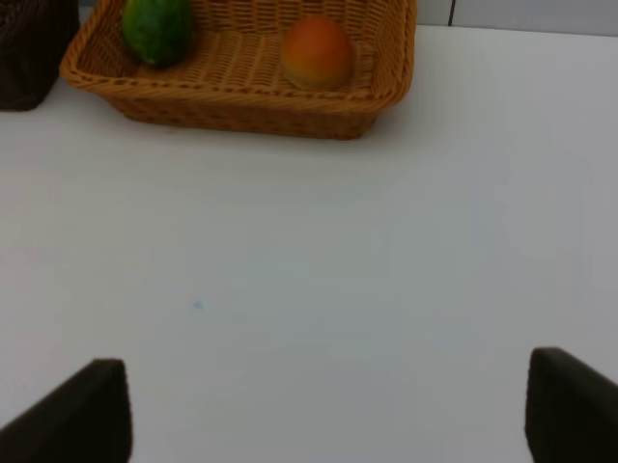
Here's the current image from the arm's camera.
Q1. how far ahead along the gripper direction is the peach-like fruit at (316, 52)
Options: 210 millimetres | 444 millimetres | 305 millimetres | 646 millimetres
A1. 444 millimetres

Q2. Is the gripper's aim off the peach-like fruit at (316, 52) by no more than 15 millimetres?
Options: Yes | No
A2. No

